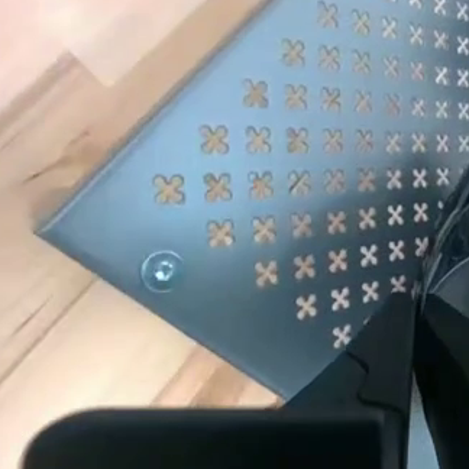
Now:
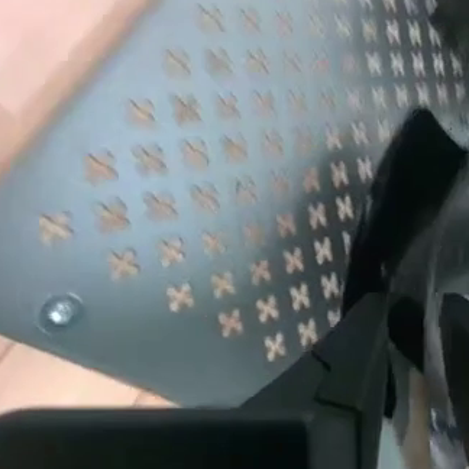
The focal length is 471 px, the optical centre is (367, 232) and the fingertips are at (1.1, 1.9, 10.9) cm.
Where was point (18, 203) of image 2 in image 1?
[141, 161]
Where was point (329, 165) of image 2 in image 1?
[412, 171]
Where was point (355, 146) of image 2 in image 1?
[437, 155]
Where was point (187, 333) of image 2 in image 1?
[267, 311]
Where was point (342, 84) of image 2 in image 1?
[433, 95]
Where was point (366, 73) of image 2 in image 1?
[456, 87]
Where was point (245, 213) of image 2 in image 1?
[333, 203]
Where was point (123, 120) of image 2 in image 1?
[240, 99]
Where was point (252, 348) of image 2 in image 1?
[321, 334]
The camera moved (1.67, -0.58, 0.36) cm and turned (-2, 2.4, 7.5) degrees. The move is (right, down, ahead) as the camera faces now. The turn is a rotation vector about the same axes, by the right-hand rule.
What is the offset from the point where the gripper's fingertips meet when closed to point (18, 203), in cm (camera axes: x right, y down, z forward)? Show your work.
Same point in image 1: (141, 161)
Lens distortion: small
Without the rotation = (141, 161) rotated by (2, -2.4, -7.5) degrees = (106, 175)
Shift in x = 106 - 18 = 88 px
Pixels from centre = 106 - 367 = -261 px
Depth = (focal length * move right - pixels from centre * move ahead) / shift = (471 * 1.67 - (-261) * 0.36) / 88 = (786.57 - (-93.96)) / 88 = 880.53 / 88 = 10.0 cm
Right of the camera = (x - centre x) * depth / focal length = (18 - 367) * 10.0 / 471 = -7.4 cm
Down from the camera = (y - centre y) * depth / focal length = (203 - 232) * 10.0 / 471 = -0.6 cm
From the fingertips = (right, down, depth) - fingertips = (-7.4, -0.6, 10.0) - (1.1, 1.9, 10.9) = (-8.5, -2.5, -0.9) cm
Between the fingers? no
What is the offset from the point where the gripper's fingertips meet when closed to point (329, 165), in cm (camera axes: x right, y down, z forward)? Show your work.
Same point in image 1: (412, 171)
Lens distortion: small
Without the rotation = (412, 171) rotated by (2, -2.4, -7.5) degrees = (383, 150)
Shift in x = 383 - 329 = 54 px
Pixels from centre = 383 - 367 = 16 px
Depth = (focal length * move right - pixels from centre * move ahead) / shift = (471 * 1.67 - 16 * 0.36) / 54 = (786.57 - 5.76) / 54 = 780.81 / 54 = 14.5 cm
Right of the camera = (x - centre x) * depth / focal length = (329 - 367) * 14.5 / 471 = -1.2 cm
Down from the camera = (y - centre y) * depth / focal length = (165 - 232) * 14.5 / 471 = -2.1 cm
From the fingertips = (right, down, depth) - fingertips = (-1.2, -2.1, 14.5) - (1.1, 1.9, 10.9) = (-2.3, -4.0, 3.6) cm
Between the fingers? no
